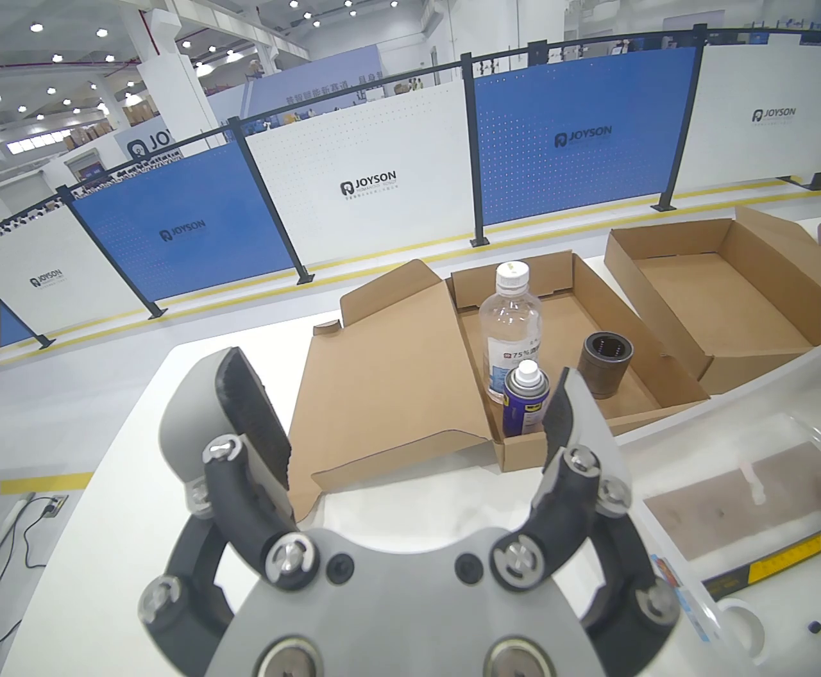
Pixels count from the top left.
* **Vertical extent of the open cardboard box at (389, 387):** 87 mm
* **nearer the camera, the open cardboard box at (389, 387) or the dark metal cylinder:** the dark metal cylinder
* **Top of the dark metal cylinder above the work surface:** 70 mm
